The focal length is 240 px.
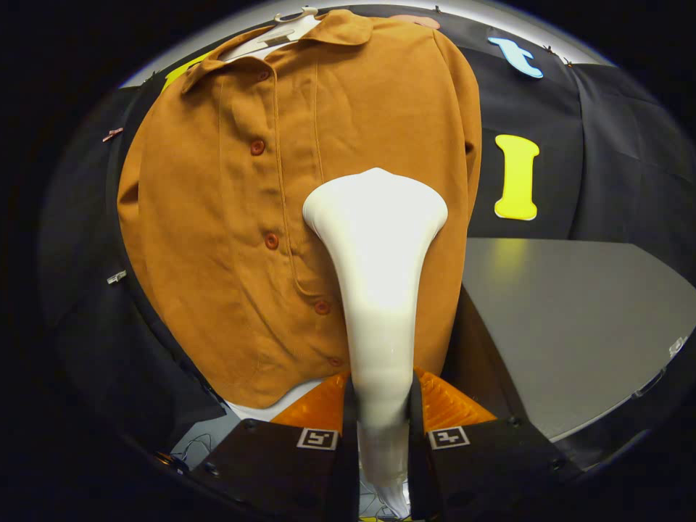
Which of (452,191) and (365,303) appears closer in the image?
(365,303)

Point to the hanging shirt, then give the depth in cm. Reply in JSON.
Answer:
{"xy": [220, 239], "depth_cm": 20.6}

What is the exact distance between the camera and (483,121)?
46.2cm

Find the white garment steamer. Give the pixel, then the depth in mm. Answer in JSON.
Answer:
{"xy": [376, 246], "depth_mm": 127}

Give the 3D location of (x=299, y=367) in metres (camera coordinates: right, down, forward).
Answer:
(-0.060, 0.136, 0.241)

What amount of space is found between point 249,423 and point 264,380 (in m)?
0.230

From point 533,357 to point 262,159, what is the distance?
259mm

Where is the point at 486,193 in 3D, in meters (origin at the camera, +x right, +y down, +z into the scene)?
(0.377, -0.223, 0.558)

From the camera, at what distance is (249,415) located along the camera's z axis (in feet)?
0.947

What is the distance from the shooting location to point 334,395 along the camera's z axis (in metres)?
0.104

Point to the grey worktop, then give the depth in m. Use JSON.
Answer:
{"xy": [568, 326], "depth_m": 0.113}

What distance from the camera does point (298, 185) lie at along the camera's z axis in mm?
181

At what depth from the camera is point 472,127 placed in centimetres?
14.7

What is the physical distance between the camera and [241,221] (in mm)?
197

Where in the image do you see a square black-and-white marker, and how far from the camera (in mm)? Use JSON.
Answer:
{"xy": [317, 438], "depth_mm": 61}

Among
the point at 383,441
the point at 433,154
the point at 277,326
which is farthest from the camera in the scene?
the point at 277,326

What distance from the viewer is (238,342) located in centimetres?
24.2

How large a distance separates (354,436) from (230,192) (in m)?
0.220

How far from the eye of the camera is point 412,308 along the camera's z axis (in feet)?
0.400

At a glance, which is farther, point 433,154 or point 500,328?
point 433,154

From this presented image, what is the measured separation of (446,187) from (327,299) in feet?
0.485
